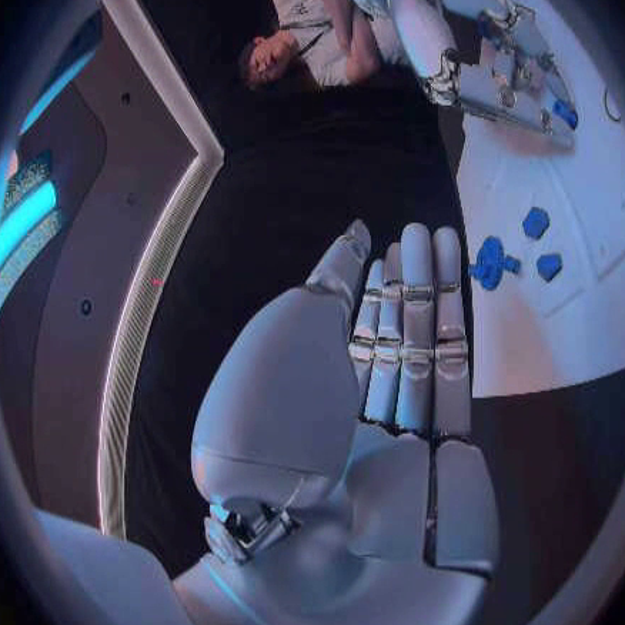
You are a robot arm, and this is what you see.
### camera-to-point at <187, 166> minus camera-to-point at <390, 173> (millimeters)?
Approx. 506 mm

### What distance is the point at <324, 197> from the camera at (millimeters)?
Approx. 1009 mm

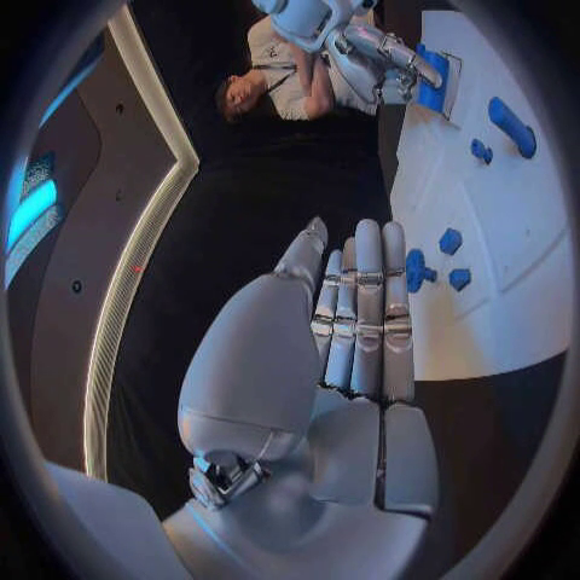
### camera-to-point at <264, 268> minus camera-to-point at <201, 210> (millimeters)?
Approx. -358 mm

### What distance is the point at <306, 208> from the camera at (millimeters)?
Approx. 1005 mm

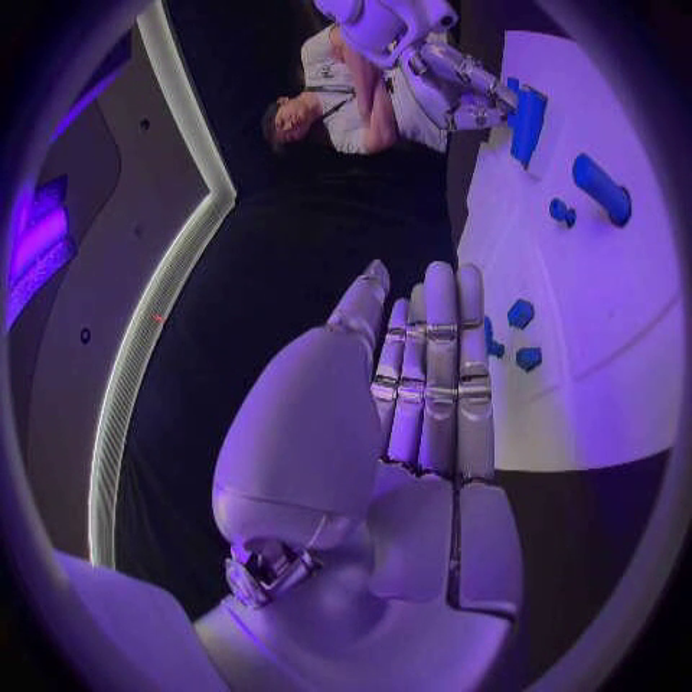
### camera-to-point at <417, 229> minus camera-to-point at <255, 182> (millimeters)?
Approx. -481 mm

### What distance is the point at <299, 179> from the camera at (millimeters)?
Approx. 1455 mm

